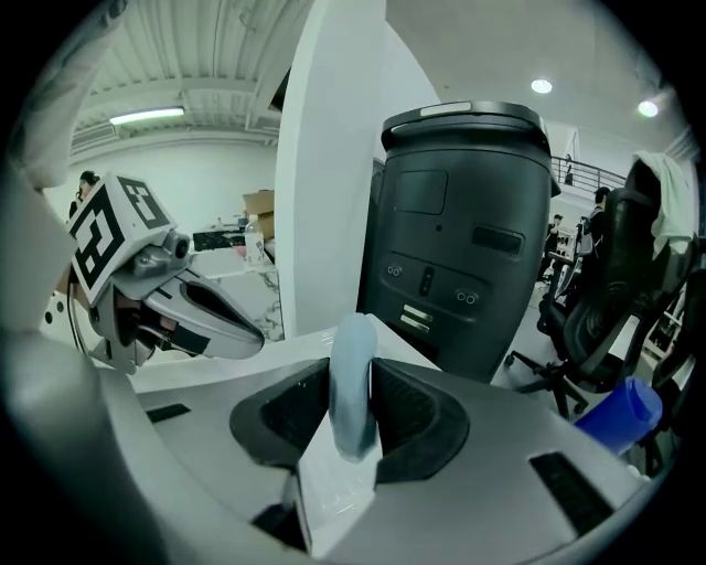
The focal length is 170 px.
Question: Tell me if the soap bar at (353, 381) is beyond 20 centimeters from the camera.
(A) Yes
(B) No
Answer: (B)

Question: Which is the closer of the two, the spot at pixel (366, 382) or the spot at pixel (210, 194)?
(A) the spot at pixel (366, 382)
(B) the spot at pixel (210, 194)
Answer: (A)

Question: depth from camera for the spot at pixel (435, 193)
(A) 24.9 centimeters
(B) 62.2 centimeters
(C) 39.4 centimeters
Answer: (C)

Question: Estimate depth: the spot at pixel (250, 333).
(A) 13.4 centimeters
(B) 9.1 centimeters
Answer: (A)

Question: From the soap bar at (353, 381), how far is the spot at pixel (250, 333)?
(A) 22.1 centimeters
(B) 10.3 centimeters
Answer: (B)

